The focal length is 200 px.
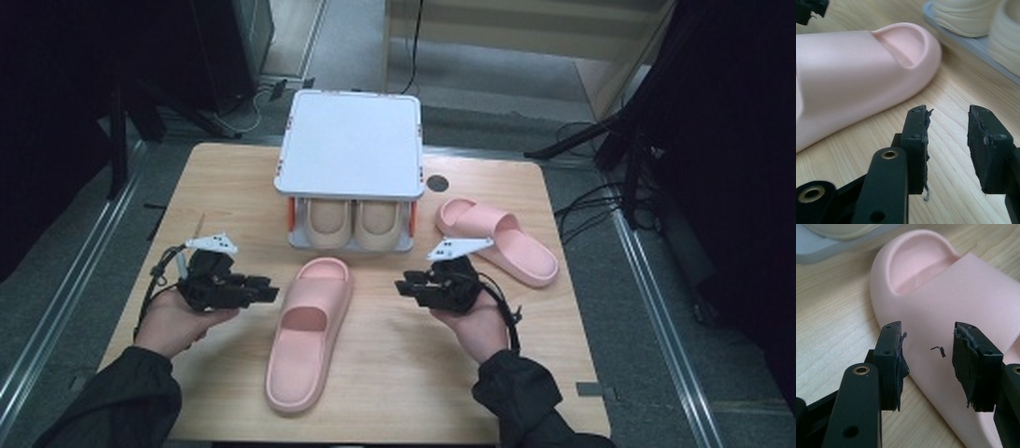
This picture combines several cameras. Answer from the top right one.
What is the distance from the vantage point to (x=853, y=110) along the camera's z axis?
205 millimetres

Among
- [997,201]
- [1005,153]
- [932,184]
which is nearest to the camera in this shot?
[1005,153]

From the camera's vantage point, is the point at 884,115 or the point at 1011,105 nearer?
the point at 1011,105

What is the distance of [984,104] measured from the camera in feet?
0.64

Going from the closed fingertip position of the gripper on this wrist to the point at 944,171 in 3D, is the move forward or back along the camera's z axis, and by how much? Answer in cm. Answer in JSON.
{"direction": "forward", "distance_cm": 6.0}

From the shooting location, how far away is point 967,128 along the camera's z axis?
18.5 centimetres

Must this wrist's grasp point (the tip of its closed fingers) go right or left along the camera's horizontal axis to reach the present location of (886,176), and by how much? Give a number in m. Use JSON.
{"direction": "left", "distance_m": 0.029}

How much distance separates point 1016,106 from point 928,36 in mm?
111

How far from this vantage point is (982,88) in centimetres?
20.5

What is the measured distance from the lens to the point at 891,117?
0.709 feet

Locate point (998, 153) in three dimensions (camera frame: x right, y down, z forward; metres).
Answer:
(0.034, 0.016, 0.072)

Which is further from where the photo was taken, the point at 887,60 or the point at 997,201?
the point at 887,60

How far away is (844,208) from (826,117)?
5.90 inches

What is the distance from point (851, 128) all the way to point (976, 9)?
0.18m

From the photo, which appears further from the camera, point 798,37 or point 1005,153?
point 798,37

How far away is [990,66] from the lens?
0.22 meters

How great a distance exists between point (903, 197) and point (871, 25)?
311 millimetres

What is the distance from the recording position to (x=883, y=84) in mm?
193

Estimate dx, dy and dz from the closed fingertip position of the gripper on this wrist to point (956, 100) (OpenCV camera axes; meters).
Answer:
(0.028, -0.018, 0.095)

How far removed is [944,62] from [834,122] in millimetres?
137

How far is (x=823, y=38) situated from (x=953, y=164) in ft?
0.54

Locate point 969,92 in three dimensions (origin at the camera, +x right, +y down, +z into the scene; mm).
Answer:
(65, -20, 206)

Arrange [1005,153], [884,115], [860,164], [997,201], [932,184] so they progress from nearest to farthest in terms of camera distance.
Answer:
[1005,153] → [997,201] → [932,184] → [860,164] → [884,115]

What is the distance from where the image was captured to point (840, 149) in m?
0.21

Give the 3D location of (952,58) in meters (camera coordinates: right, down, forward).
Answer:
(0.053, -0.064, 0.238)

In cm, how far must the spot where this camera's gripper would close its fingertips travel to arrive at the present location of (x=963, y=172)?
7.5

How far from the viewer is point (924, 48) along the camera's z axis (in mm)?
201
